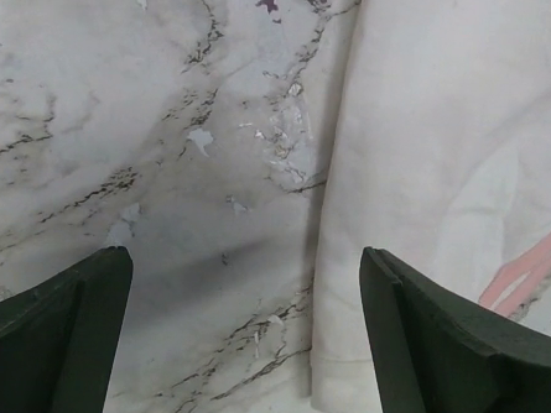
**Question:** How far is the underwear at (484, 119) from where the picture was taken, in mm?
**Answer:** That's 196 millimeters.

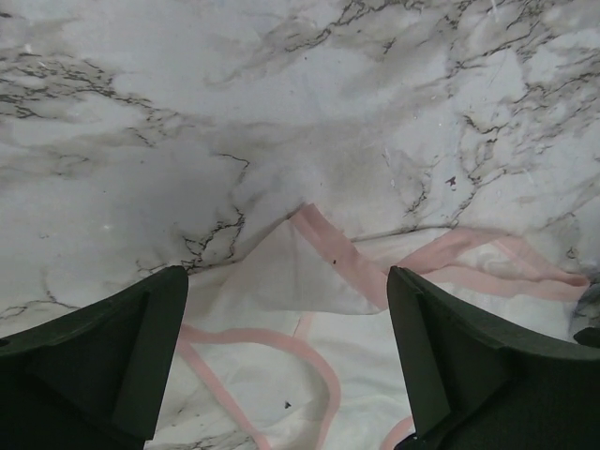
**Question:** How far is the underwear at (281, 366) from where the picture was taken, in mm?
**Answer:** That's 230 millimeters.

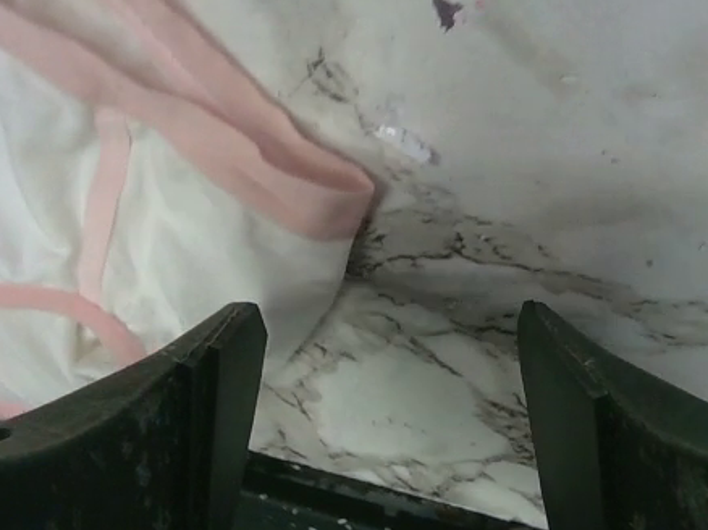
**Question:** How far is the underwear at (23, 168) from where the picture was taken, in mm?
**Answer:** That's 204 millimeters.

